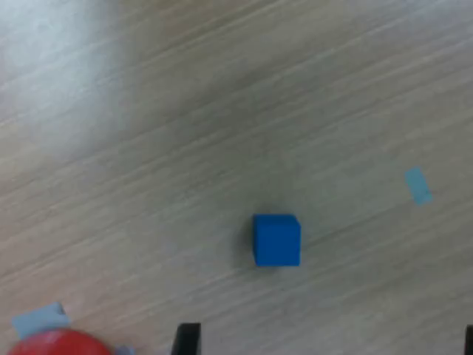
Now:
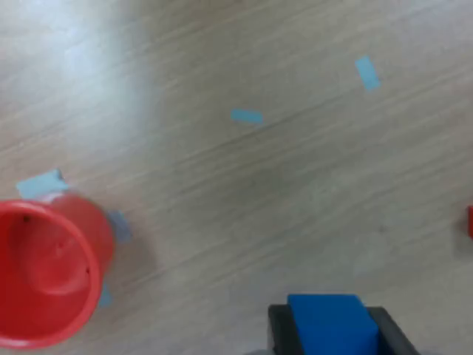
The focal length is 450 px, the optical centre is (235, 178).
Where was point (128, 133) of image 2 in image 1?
[139, 258]
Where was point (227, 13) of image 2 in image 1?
[254, 122]
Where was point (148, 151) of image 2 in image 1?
[163, 277]
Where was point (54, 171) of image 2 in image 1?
[54, 304]
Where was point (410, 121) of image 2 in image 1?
[468, 238]
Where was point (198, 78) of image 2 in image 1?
[221, 194]
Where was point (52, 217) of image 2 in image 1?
out of view
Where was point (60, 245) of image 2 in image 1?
out of view
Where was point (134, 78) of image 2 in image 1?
[147, 197]
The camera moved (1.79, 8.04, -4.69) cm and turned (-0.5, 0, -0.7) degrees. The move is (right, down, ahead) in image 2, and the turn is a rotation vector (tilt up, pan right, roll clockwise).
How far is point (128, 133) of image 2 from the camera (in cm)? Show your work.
In image 1: (139, 258)
Lens distortion: small
With the camera's turn undone = (139, 258) rotated by (0.5, 0, 0.7) degrees = (138, 253)
Disparity in y = 253 − 133 = 120 px
Pixels from centre = 253 − 178 = 75 px
Depth = (focal length × move down − pixels from centre × move ahead) / disparity = (450 × 8.04 − 75 × (-4.69)) / 120 = (3618 − (-351.75)) / 120 = 3969.75 / 120 = 33.1 cm
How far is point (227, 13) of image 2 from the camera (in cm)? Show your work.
In image 1: (254, 122)
Lens distortion: small
With the camera's turn undone = (254, 122) rotated by (0.5, 0, 0.7) degrees = (255, 118)
Disparity in y = 118 − 13 = 105 px
Pixels from centre = 118 − 178 = -60 px
Depth = (focal length × move down − pixels from centre × move ahead) / disparity = (450 × 8.04 − (-60) × (-4.69)) / 105 = (3618 − 281.4) / 105 = 3336.6 / 105 = 31.8 cm
